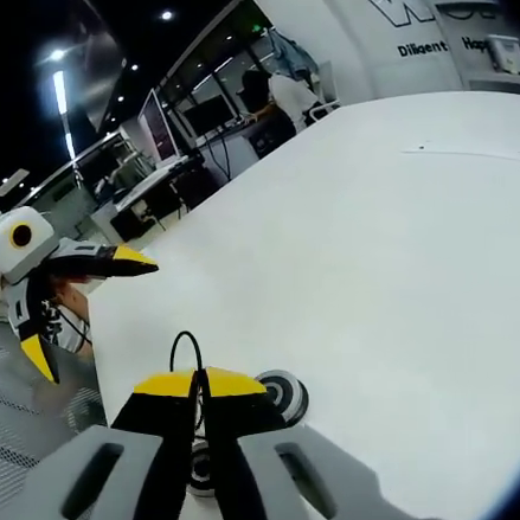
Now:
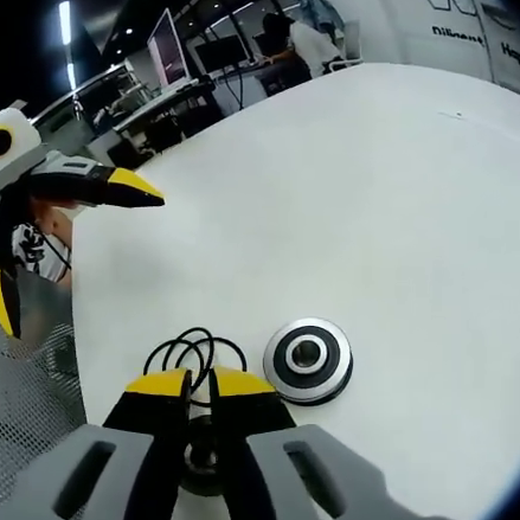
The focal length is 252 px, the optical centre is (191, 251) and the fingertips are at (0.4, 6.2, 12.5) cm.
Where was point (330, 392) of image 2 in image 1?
[289, 419]
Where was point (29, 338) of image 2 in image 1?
[55, 398]
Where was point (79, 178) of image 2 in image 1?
[90, 258]
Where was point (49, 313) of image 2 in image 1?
[73, 377]
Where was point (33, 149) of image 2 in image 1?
[49, 239]
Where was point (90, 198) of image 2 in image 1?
[101, 272]
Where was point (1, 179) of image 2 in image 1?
[26, 264]
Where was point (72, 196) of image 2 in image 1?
[86, 272]
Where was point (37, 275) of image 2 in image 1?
[57, 345]
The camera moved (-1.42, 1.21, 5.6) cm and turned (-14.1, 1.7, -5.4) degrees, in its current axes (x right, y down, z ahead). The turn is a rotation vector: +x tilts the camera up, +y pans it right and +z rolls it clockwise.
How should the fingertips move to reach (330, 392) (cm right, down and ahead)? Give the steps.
Match in image 1: (289, 419)
Lens distortion: too large to triangulate
Depth by eye: about 8.5 cm
Right of the camera: about 6.1 cm
Down from the camera: about 6.2 cm
From the fingertips = (right, down, depth) - fingertips = (6.1, 6.2, 8.5) - (0.4, 6.2, 12.5) = (5.7, 0.0, -4.0) cm
Would closing now pinch that exact spot? no
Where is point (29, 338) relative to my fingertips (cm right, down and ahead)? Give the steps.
Match in image 1: (55, 398)
Lens distortion: too large to triangulate
Depth by eye: about 19.7 cm
Right of the camera: about -15.8 cm
Down from the camera: about 8.5 cm
From the fingertips = (right, down, depth) - fingertips = (-15.8, 8.5, 19.7) - (0.4, 6.2, 12.5) = (-16.2, 2.3, 7.2) cm
Would closing now pinch that exact spot? no
